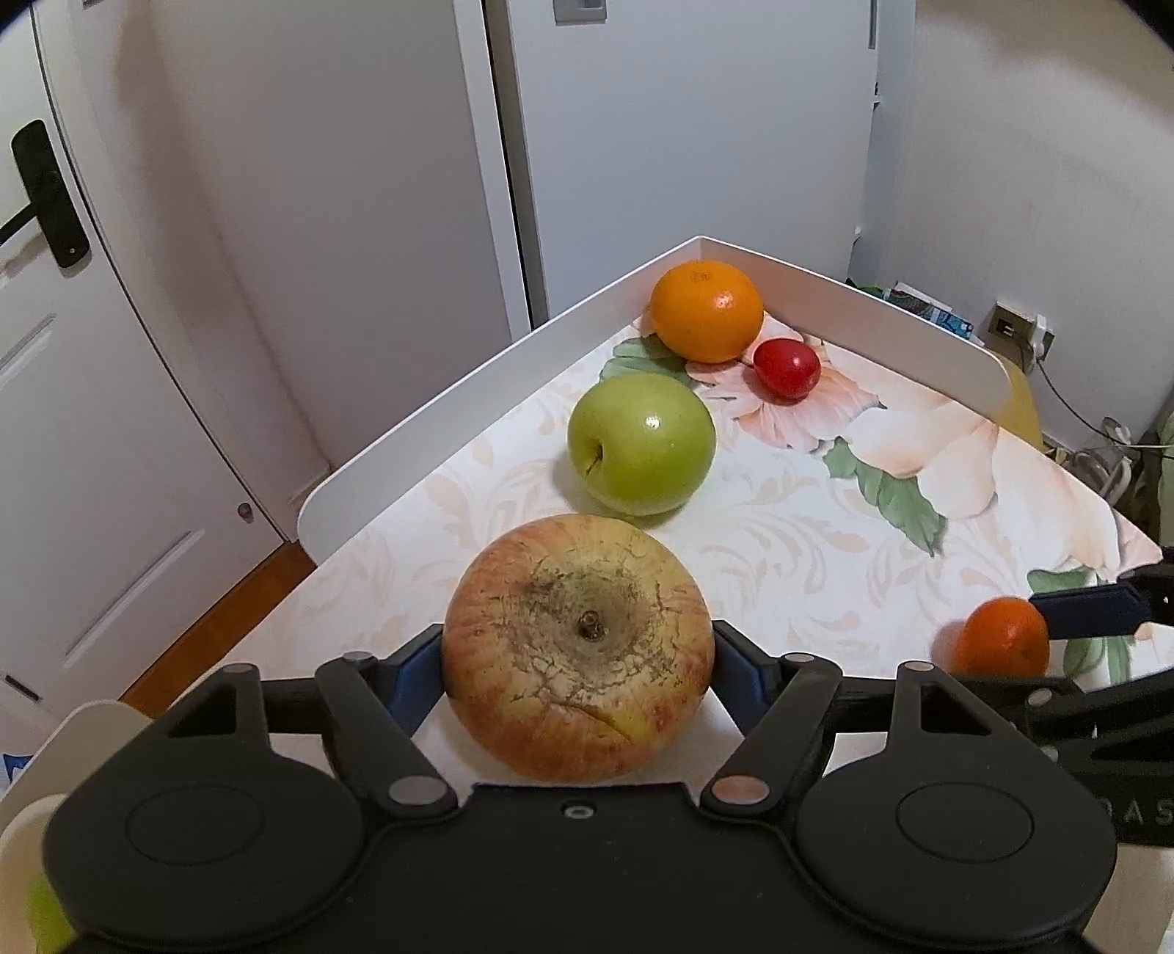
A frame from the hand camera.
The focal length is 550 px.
(1) Would it be a mistake to say the small red tomato @ <787, 368> is smaller than the large russet apple @ <579, 646>?
Solution: no
(2) Assuming grippers parked at each side edge of the image and the closer one picks things up, will the left gripper pick up the small red tomato @ <787, 368>?
Solution: no
(3) To separate the large russet apple @ <579, 646> from the small red tomato @ <787, 368> by inserting the gripper between them, on which side of the small red tomato @ <787, 368> does it enter in the image, right or left?
Solution: left
(4) If a robot cleared objects in order of distance from the camera, farthest first, would the large russet apple @ <579, 646> be cleared before the small red tomato @ <787, 368>?
Solution: no
(5) Should the robot plan a wider path for the large russet apple @ <579, 646> than for the small red tomato @ <787, 368>?
Solution: yes
